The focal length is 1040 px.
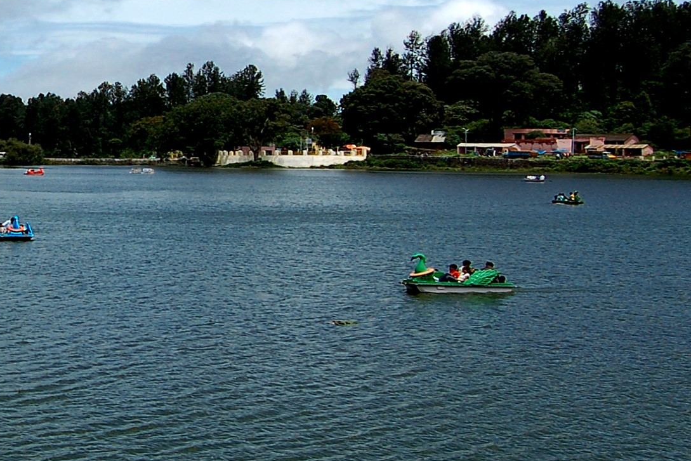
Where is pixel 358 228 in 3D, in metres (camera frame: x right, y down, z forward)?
(0.86, -0.15, 75.67)

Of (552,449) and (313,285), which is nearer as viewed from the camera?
(552,449)

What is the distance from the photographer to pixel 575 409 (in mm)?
25504

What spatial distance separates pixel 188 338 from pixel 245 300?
8.41 m

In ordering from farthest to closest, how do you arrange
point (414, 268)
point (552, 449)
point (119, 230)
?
point (119, 230) > point (414, 268) > point (552, 449)

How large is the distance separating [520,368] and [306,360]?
5.93 metres

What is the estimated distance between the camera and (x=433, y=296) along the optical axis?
138ft

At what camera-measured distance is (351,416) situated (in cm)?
2414

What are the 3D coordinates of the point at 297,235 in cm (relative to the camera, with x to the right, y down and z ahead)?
(-334, 30, 7049)

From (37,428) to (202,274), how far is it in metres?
26.8

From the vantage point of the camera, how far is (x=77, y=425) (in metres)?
22.5

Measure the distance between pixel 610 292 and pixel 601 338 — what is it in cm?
1068

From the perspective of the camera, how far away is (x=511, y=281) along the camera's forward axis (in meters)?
47.6

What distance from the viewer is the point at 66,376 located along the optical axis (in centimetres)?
2675

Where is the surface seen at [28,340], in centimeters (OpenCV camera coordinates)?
(-970, 336, 3130)

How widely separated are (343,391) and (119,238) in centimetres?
4225

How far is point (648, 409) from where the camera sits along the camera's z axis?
2563cm

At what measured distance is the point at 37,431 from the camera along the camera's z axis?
2185 centimetres

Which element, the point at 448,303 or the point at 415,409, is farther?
the point at 448,303

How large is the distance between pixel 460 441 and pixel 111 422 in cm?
749

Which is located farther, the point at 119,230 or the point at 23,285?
the point at 119,230

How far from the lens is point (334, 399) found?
84.0 ft

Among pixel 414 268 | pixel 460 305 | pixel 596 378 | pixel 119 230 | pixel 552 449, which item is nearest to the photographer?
pixel 552 449
